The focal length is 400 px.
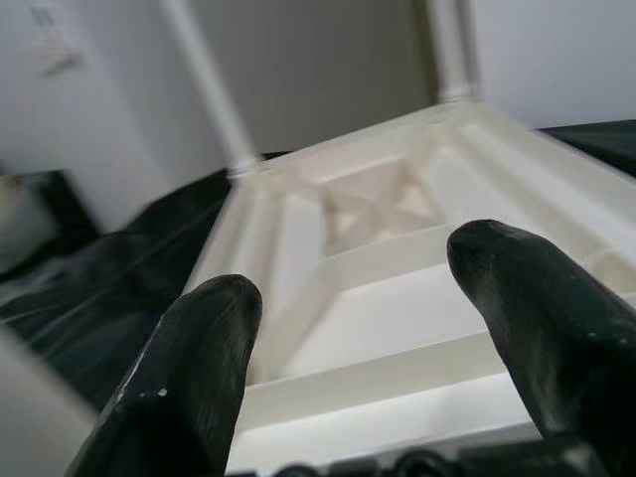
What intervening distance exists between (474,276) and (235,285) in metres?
0.054

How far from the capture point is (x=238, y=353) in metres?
0.078

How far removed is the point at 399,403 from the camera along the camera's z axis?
0.641ft

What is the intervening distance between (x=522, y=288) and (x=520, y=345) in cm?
1.0

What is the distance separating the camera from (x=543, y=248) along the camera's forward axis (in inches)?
3.01

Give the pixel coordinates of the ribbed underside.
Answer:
[397,249]

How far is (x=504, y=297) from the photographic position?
77mm

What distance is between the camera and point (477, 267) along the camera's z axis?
89mm

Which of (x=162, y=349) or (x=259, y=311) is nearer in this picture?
(x=162, y=349)

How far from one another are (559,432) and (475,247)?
38 mm

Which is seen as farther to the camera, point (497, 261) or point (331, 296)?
point (331, 296)

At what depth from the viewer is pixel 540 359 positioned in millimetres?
66

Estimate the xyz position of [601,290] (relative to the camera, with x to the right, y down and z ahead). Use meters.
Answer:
(0.046, 0.009, 0.065)

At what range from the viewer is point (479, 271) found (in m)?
0.088

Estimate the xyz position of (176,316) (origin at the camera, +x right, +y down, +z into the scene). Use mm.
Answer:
(-27, 16, 77)

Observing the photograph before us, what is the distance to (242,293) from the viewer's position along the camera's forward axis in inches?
3.57

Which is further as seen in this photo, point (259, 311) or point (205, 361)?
point (259, 311)

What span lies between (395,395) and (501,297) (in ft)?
0.450
